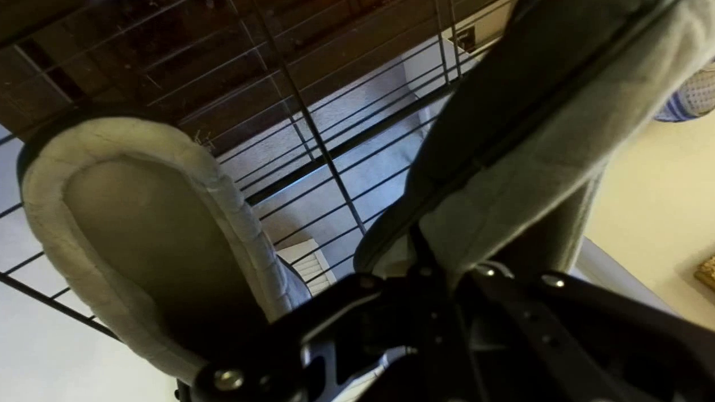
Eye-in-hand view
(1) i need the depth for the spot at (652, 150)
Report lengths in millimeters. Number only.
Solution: 1205
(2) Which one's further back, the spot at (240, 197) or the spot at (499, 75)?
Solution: spot at (240, 197)
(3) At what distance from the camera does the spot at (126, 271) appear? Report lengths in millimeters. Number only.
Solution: 216
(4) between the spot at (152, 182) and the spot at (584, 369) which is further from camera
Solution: spot at (152, 182)
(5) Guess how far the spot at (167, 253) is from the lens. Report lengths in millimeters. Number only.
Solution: 223
